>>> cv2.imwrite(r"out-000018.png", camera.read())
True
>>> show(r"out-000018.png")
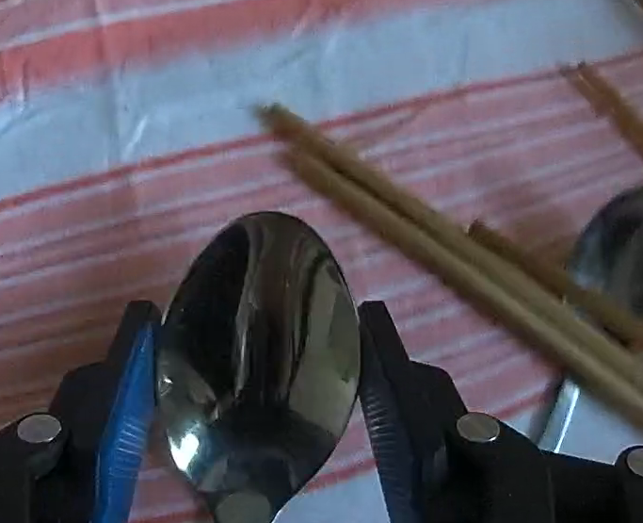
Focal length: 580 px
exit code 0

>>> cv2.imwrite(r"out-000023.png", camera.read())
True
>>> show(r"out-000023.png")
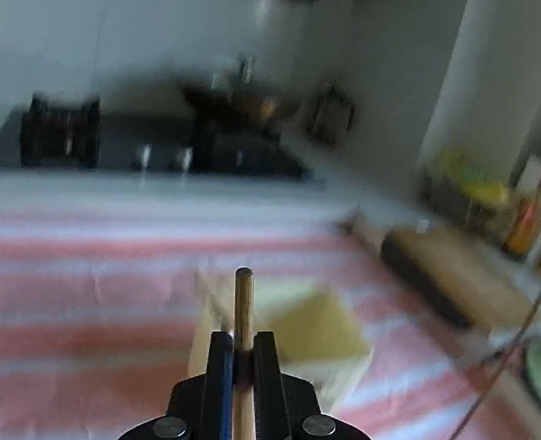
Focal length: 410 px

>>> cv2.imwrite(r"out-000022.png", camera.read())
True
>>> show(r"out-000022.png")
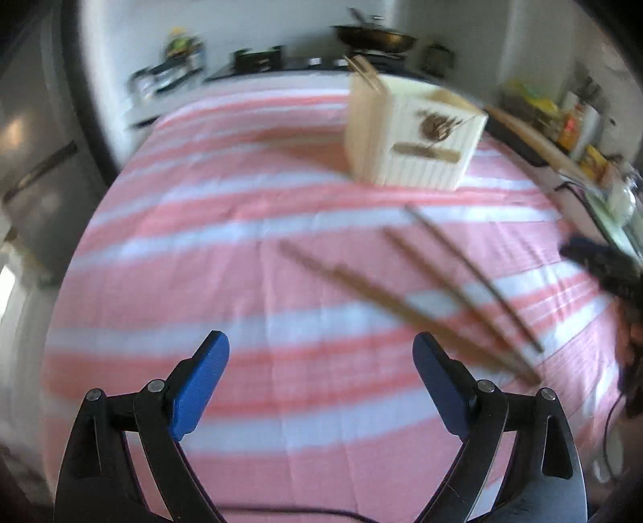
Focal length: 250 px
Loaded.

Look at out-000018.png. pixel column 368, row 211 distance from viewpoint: 13.6cm
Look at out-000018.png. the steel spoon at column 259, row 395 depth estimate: 9.6cm
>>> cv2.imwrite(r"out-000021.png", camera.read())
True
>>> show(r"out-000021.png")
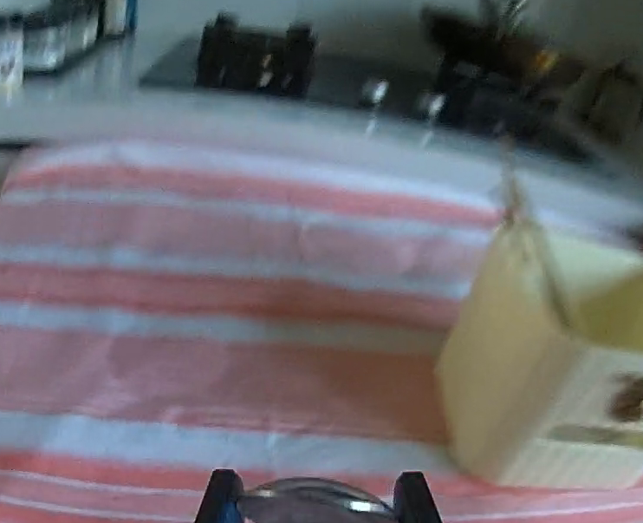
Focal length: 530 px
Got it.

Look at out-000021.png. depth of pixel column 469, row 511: 28.9cm
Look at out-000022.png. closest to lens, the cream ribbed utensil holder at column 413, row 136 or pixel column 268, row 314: pixel column 268, row 314
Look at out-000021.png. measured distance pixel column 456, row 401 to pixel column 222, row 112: 45.0cm
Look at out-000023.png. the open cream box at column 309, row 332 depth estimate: 48.6cm
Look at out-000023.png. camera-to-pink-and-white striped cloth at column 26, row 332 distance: 43.6cm
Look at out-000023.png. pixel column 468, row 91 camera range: 100.3cm
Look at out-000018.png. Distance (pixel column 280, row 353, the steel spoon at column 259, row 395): 0.8cm
